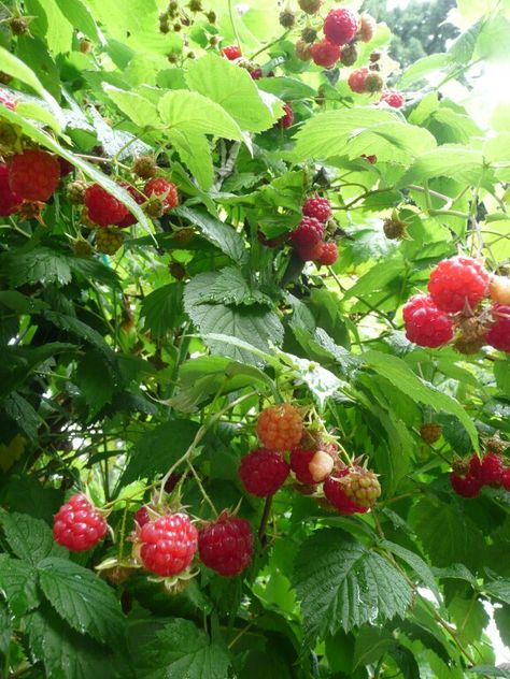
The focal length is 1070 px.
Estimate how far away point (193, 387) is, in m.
0.39
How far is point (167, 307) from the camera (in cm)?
49.4
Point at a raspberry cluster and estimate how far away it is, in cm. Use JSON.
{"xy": [459, 308], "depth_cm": 36.9}
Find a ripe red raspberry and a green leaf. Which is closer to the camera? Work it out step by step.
Ripe red raspberry: at (168, 544), depth ~ 34.0 cm
Green leaf: at (344, 584), depth ~ 38.8 cm
Depths: 34.0 < 38.8
Closer to the camera: ripe red raspberry
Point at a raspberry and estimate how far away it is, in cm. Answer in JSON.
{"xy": [226, 545], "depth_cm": 36.8}
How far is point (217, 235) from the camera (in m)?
0.43
